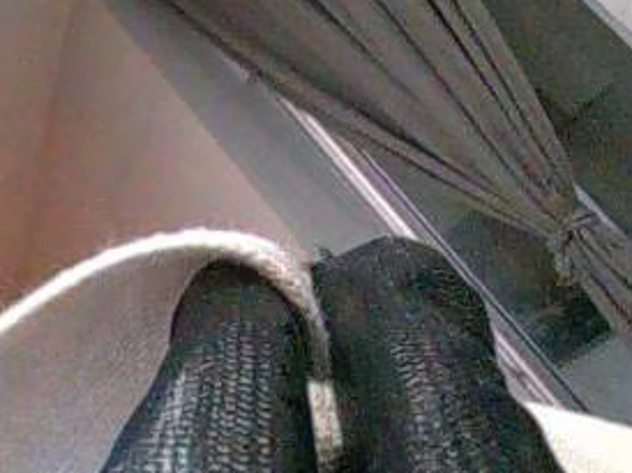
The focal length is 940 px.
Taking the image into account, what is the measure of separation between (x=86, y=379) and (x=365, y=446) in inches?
1.40

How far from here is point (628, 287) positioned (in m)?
1.526

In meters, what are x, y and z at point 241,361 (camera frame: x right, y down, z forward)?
(-0.006, 0.010, 0.072)

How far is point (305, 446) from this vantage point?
0.220ft

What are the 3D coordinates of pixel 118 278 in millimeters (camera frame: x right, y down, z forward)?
(-20, 4, 90)

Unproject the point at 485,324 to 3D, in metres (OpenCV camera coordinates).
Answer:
(0.015, 0.008, 0.089)

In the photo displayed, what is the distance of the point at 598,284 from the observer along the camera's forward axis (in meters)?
1.522

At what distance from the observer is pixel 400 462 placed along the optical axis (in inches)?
2.63

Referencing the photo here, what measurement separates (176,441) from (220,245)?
0.029 meters

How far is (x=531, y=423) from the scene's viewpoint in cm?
7.3

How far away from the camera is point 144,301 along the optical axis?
9.2 cm

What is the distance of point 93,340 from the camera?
0.093 metres

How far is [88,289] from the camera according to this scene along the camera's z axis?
0.090 metres

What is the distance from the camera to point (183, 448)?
0.064 meters
